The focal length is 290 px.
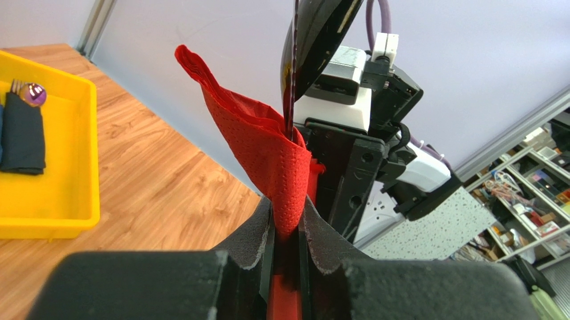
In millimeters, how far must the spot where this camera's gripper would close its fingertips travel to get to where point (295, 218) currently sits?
40

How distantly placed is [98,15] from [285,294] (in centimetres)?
95.4

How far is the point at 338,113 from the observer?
0.732 ft

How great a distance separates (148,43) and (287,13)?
39.7cm

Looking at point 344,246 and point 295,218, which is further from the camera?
point 295,218

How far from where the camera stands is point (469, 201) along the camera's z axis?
2.368m

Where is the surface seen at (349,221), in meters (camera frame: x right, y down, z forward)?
(0.044, 0.043, 0.212)

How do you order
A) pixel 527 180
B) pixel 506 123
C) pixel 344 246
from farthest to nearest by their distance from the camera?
pixel 527 180 → pixel 506 123 → pixel 344 246

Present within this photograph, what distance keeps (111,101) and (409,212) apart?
74.3 cm

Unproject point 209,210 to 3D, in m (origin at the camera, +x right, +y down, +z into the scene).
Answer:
(-0.193, 0.117, 0.704)

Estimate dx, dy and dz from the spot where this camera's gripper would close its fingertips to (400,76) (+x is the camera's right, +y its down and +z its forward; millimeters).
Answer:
(100, -96, 108)

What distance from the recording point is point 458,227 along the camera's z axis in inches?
96.33

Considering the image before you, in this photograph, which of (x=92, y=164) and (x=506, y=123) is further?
(x=506, y=123)

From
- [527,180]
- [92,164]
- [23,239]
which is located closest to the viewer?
[23,239]

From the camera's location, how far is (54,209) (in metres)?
0.467

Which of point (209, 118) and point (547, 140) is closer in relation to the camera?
point (209, 118)

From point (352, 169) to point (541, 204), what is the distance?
16.452ft

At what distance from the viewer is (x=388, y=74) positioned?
0.817 feet

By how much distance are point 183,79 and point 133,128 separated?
0.205 m

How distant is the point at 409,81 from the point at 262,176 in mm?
206

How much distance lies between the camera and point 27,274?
0.394 m

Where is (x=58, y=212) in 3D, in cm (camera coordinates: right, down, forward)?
(-37.7, 8.2, 46.8)

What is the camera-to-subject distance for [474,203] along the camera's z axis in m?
2.373

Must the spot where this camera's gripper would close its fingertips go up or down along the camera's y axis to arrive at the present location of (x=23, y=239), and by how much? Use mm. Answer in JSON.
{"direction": "down", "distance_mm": 93}

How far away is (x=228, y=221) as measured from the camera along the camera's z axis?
2.374 feet

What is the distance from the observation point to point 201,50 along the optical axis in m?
0.784

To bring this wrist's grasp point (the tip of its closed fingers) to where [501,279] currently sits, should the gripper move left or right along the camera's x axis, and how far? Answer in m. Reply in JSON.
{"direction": "right", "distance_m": 0.024}
